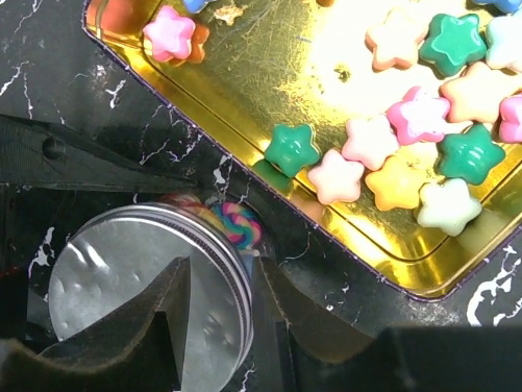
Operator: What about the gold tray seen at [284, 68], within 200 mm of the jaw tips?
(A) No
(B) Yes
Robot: (B)
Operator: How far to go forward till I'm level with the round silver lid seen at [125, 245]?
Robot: 1.6 cm.
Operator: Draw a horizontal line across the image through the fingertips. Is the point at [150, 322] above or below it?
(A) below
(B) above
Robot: (A)
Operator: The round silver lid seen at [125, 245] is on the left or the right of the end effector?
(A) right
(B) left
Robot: (B)
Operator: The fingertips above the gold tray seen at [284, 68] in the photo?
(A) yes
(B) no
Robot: (B)
